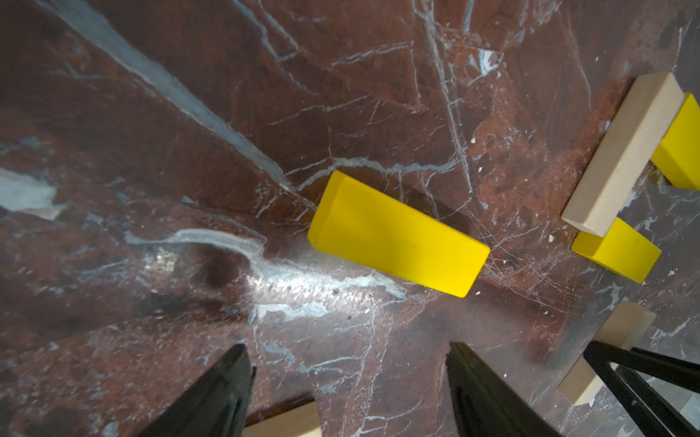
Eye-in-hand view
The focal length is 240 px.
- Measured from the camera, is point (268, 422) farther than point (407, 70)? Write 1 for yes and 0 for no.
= 1
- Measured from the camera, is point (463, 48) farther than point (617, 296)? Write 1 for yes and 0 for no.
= 0
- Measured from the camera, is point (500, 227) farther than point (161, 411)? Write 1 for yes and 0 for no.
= 1
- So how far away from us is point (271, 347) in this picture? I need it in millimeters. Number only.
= 119
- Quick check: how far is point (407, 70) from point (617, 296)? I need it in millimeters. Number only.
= 289
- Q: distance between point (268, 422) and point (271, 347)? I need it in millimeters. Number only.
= 43
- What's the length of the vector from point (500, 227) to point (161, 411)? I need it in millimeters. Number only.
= 195
